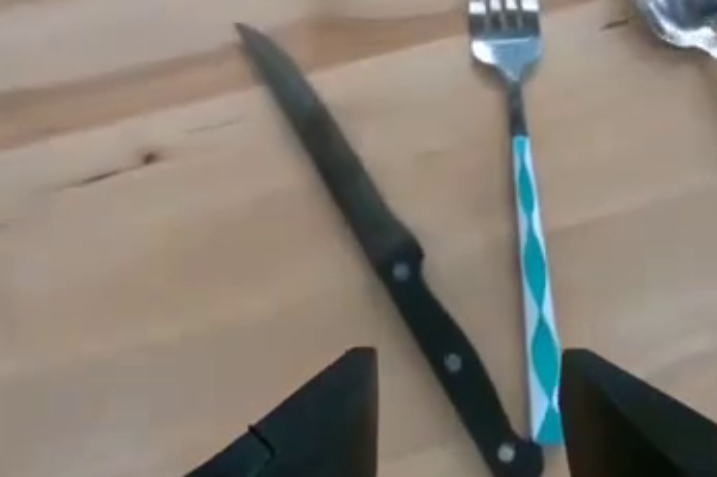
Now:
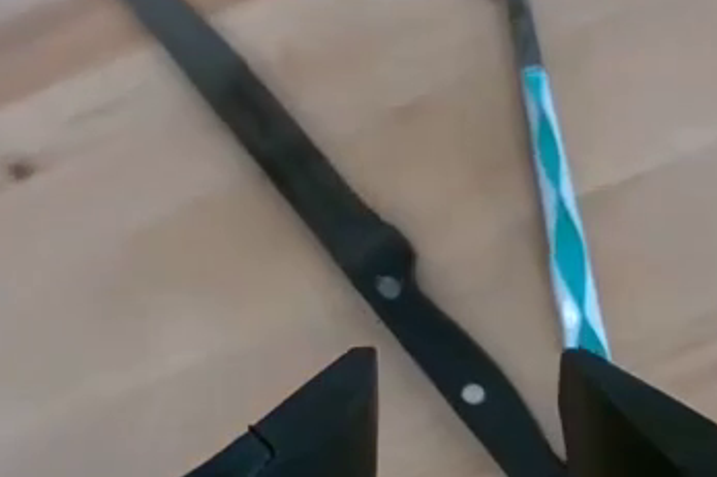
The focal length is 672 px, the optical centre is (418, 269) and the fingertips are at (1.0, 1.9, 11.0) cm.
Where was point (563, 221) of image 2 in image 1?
[532, 246]
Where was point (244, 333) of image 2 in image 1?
[286, 296]
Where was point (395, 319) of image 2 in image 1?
[401, 298]
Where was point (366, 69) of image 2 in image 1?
[406, 122]
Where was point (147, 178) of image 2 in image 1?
[239, 175]
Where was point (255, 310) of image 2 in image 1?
[297, 279]
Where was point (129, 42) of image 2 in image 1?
[247, 83]
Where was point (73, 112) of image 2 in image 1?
[199, 123]
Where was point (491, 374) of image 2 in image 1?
[467, 350]
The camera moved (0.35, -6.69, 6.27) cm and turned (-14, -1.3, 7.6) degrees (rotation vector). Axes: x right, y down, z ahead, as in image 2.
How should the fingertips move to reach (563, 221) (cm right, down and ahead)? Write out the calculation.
Same point in image 1: (532, 246)
Lens distortion: small
With the camera's turn undone = (532, 246) rotated by (14, 1.3, -7.6) degrees = (537, 60)
Disparity in y = 60 - 221 = -161 px
Pixels from centre = 60 - 269 = -209 px
Depth = (focal length * move down - pixels from centre * move ahead) / disparity = (672 * (-6.69) - (-209) * 6.27) / (-161) = (-4495.68 - (-1310.43)) / (-161) = -3185.25 / (-161) = 19.8 cm
Right of the camera = (x - centre x) * depth / focal length = (563 - 418) * 19.8 / 672 = 4.3 cm
Down from the camera = (y - centre y) * depth / focal length = (221 - 269) * 19.8 / 672 = -1.4 cm
From the fingertips = (right, down, depth) - fingertips = (4.3, -1.4, 19.8) - (1.0, 1.9, 11.0) = (3.3, -3.3, 8.8) cm
Between the fingers? no
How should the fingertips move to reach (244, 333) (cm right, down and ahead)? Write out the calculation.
Same point in image 1: (286, 296)
Lens distortion: small
With the camera's turn undone = (286, 296) rotated by (14, 1.3, -7.6) degrees = (293, 147)
Disparity in y = 147 - 333 = -186 px
Pixels from centre = 147 - 269 = -122 px
Depth = (focal length * move down - pixels from centre * move ahead) / disparity = (672 * (-6.69) - (-122) * 6.27) / (-186) = (-4495.68 - (-764.94)) / (-186) = -3730.74 / (-186) = 20.1 cm
Right of the camera = (x - centre x) * depth / focal length = (244 - 418) * 20.1 / 672 = -5.2 cm
Down from the camera = (y - centre y) * depth / focal length = (333 - 269) * 20.1 / 672 = 1.9 cm
From the fingertips = (right, down, depth) - fingertips = (-5.2, 1.9, 20.1) - (1.0, 1.9, 11.0) = (-6.2, 0.0, 9.1) cm
Between the fingers? no
